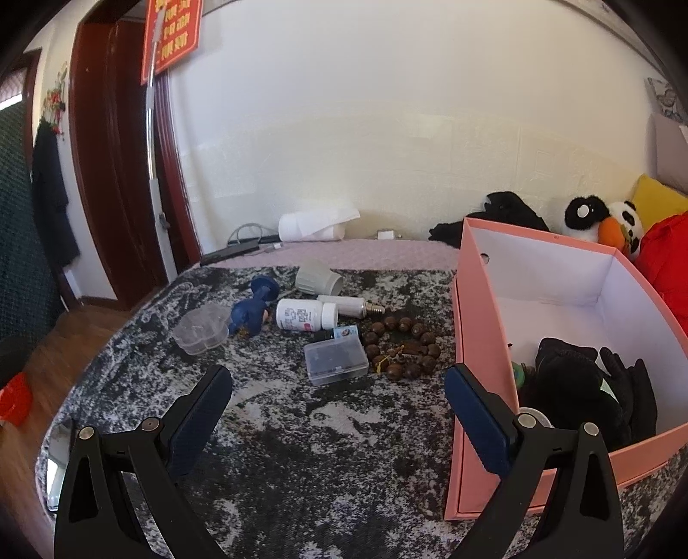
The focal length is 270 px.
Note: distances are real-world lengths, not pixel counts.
The spot at pixel (328, 80) from the spot at pixel (342, 369), distance? Answer in a sentence. The distance of the spot at pixel (328, 80) from the spot at pixel (342, 369) is about 63.2 cm.
Can you tell if the spot at pixel (125, 267) is more than 74 cm away from the camera? Reply YES or NO. YES
The spot at pixel (561, 305) from the spot at pixel (147, 124), distance? Answer in a sentence. The direct distance between the spot at pixel (561, 305) and the spot at pixel (147, 124) works out to 114.0 cm.
As seen in the photo, which lies farther from the camera: the spot at pixel (147, 124) or the spot at pixel (561, 305)? Answer in a sentence. Out of the spot at pixel (147, 124) and the spot at pixel (561, 305), the one further from the camera is the spot at pixel (147, 124).
Along the viewing direction, how far away is the spot at pixel (489, 287)? Answer in a sentence. The distance from the camera to the spot at pixel (489, 287) is 18.6 cm.
Work out whether the spot at pixel (328, 80) or the spot at pixel (394, 461) is the more distant one. Answer in a sentence. Of the two, the spot at pixel (328, 80) and the spot at pixel (394, 461), the farther is the spot at pixel (328, 80).
